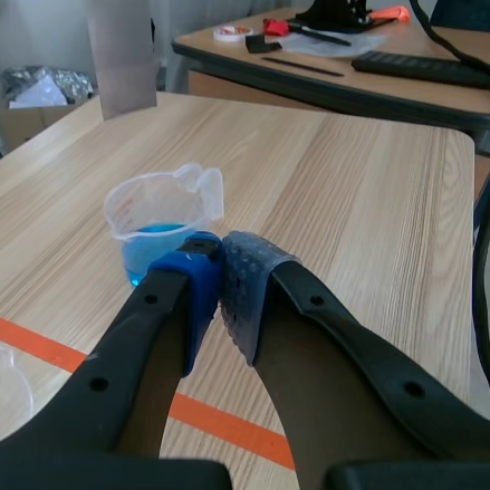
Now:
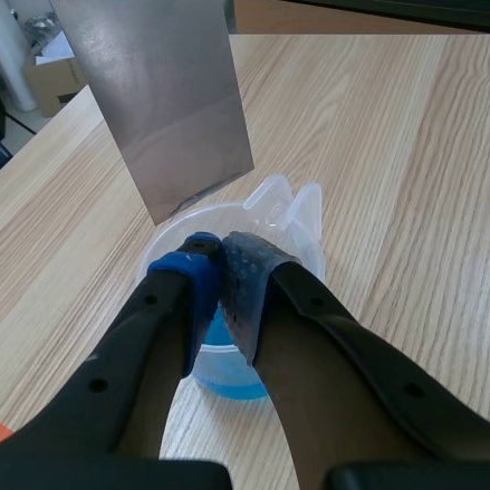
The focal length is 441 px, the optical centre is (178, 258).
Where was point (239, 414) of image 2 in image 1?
hidden
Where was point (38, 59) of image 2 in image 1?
[11, 104]
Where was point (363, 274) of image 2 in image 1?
hidden
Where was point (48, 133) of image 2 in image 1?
[34, 144]
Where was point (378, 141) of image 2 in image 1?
[271, 169]
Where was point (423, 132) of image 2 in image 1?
[300, 166]
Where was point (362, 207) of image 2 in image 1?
[253, 204]
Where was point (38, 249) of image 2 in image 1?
[22, 215]
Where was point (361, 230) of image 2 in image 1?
[250, 216]
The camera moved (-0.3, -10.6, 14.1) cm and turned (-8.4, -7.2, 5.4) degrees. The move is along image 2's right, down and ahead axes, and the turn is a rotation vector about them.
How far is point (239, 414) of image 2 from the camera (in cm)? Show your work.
Same point in image 1: hidden, so can't triangulate
Depth ≈ 25.7 cm
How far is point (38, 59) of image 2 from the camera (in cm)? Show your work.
Same point in image 1: (11, 104)
Lens distortion: small
Corrected for the turn = (11, 104) rotated by (8.4, 7.2, -5.4) degrees = (47, 50)
Disparity in x = 47 − 38 = 9 px, too small to triangulate
Depth ≈ 200.5 cm
